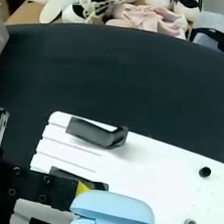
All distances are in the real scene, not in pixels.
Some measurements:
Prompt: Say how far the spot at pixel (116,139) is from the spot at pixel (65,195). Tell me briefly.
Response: Roughly 108 mm in a straight line.

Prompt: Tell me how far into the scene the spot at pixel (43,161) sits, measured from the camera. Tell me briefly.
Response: The depth is 241 mm.

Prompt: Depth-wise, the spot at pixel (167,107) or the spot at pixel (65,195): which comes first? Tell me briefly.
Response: Closer: the spot at pixel (65,195)

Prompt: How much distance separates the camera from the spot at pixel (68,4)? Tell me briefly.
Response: 664 mm or so.

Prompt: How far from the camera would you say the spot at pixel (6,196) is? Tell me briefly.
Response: Depth: 113 mm.

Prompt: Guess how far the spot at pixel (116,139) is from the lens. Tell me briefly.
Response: Roughly 218 mm.

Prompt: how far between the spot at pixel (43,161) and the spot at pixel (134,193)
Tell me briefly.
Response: They're about 114 mm apart.

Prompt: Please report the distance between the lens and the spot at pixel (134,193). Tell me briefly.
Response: It's about 219 mm away.

